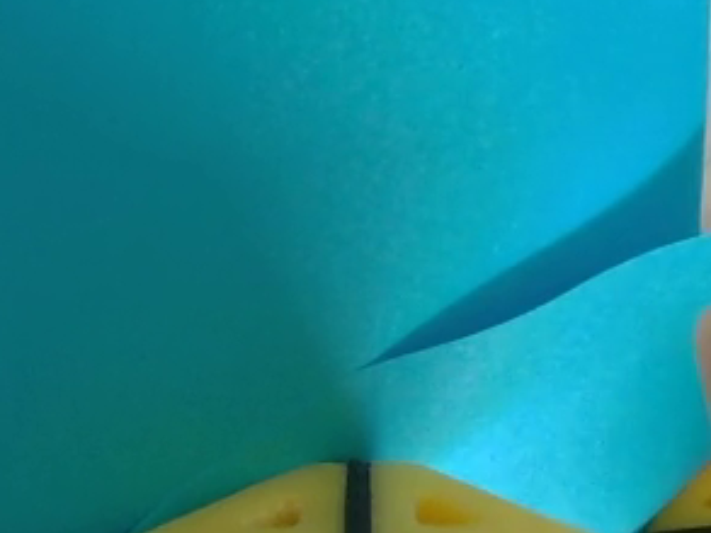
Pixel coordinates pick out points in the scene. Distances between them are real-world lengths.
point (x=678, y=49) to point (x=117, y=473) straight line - 2.6 inches
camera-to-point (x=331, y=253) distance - 3.0 inches
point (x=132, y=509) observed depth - 3.1 inches
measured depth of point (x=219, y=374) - 3.0 inches
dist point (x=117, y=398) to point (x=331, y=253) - 0.8 inches
